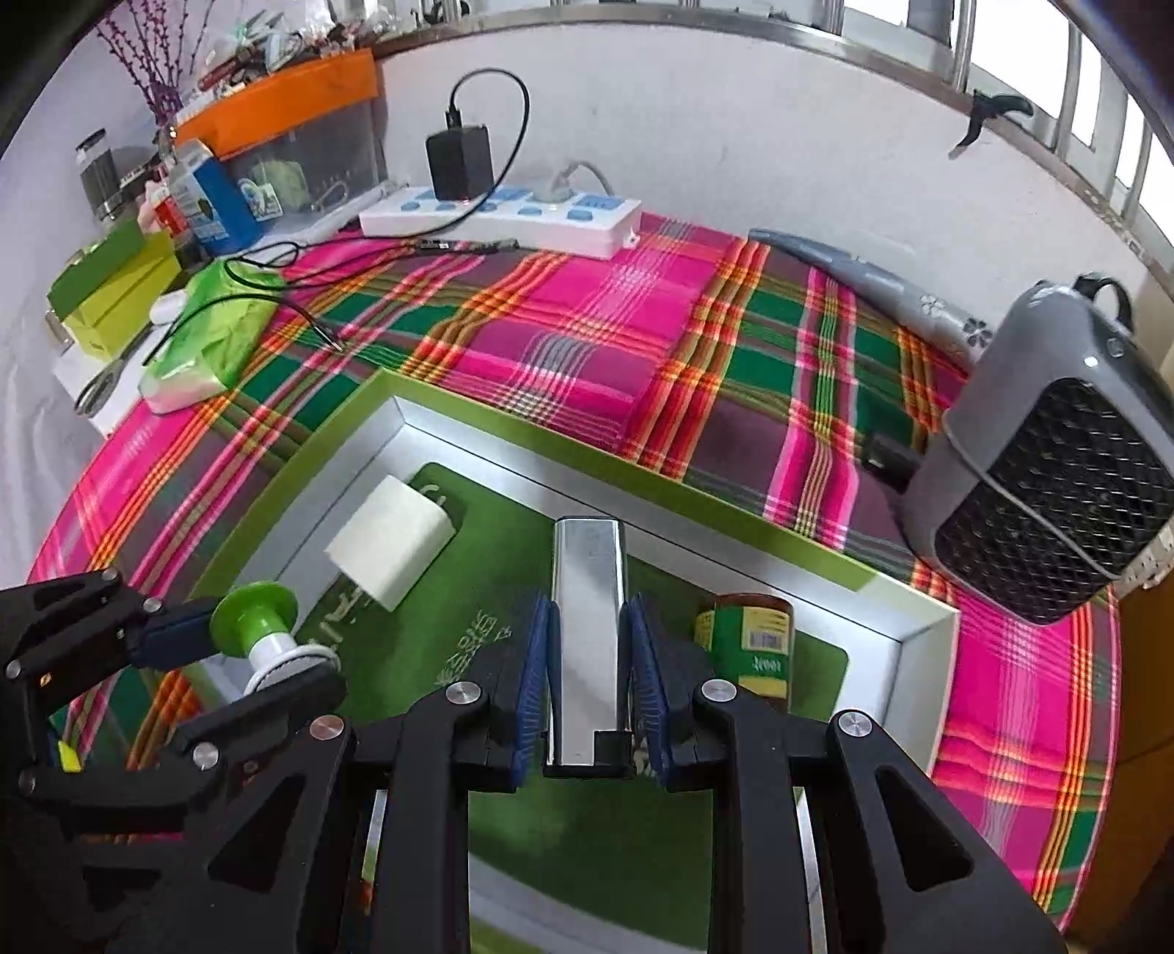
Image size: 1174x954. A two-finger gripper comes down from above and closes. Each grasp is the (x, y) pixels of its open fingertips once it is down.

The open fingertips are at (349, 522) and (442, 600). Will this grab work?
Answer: Yes

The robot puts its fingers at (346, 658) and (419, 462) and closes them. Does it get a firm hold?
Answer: No

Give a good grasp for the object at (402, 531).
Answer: [[350, 511], [453, 602]]

